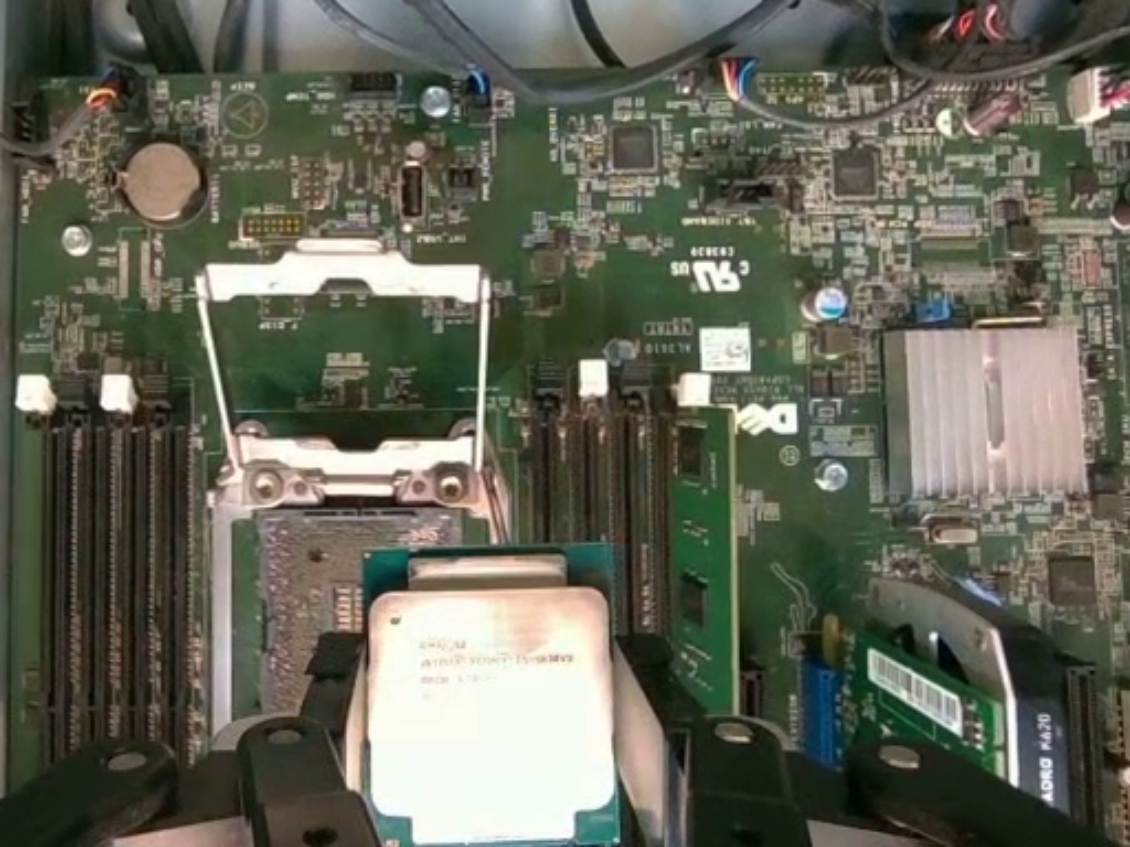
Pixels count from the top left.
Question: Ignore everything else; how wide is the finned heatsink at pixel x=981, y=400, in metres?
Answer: about 0.046 metres

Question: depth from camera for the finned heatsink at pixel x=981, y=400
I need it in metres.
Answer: about 0.213 metres

